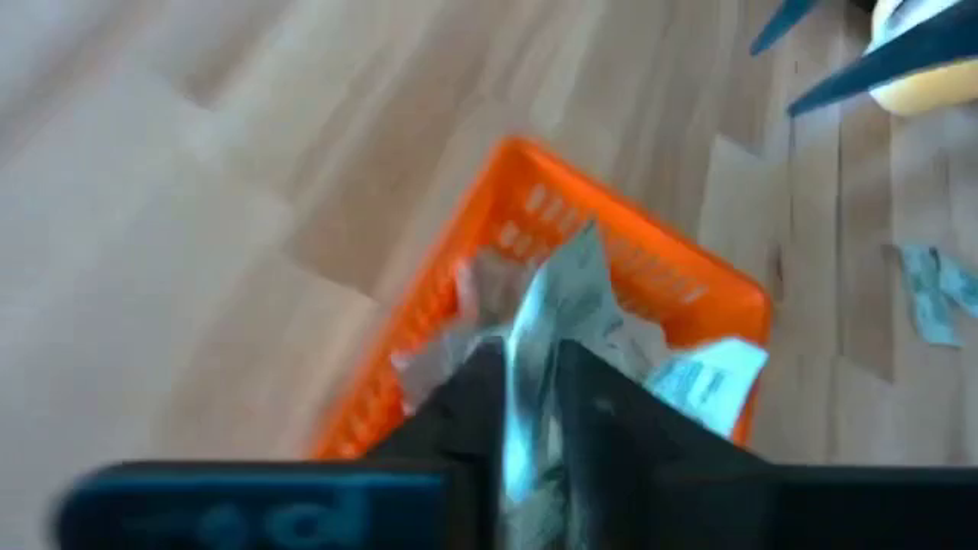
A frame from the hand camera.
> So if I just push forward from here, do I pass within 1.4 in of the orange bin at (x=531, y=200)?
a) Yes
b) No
a)
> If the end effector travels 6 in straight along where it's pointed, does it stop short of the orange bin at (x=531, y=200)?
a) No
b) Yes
a)
